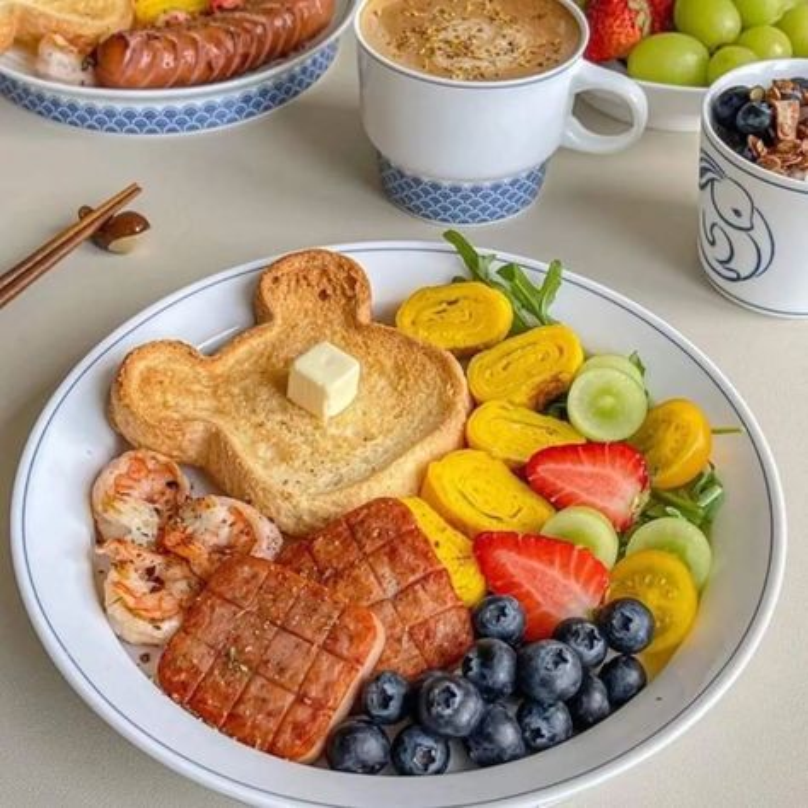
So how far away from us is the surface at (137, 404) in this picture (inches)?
26.7 inches
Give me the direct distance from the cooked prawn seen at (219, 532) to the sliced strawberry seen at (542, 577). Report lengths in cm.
10.8 centimeters
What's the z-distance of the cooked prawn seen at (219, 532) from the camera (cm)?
64.9 centimeters
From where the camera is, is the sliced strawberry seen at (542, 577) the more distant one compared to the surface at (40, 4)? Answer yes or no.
no
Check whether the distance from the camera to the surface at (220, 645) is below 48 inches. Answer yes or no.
yes
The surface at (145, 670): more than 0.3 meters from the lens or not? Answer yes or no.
yes
